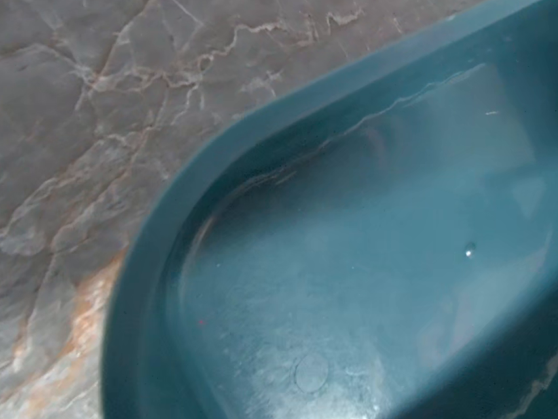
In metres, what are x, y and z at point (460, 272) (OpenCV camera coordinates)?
(0.076, 0.025, 0.173)

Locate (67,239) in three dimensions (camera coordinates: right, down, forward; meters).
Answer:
(-0.058, 0.007, 0.145)

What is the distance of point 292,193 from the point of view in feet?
0.502

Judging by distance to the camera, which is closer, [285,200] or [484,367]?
[285,200]

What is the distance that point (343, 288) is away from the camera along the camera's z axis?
160 mm

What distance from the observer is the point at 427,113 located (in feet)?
0.541

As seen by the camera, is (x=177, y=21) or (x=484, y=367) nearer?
(x=177, y=21)

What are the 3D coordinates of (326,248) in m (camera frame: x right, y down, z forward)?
(0.018, 0.012, 0.157)

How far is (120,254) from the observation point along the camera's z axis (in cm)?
14.8

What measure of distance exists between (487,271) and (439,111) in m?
0.068

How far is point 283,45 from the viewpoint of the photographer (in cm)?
15.7

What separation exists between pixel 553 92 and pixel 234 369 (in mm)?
174

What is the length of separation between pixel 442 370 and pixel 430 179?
0.236ft

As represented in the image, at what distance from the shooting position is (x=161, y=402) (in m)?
0.106

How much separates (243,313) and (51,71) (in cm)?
8.8

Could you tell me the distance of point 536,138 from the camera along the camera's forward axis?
18.0 centimetres

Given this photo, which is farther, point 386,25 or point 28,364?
point 386,25

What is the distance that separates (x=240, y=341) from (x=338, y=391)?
0.132 feet

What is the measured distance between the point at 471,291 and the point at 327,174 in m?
0.079

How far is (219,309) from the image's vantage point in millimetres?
149

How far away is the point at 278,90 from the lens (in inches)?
6.20
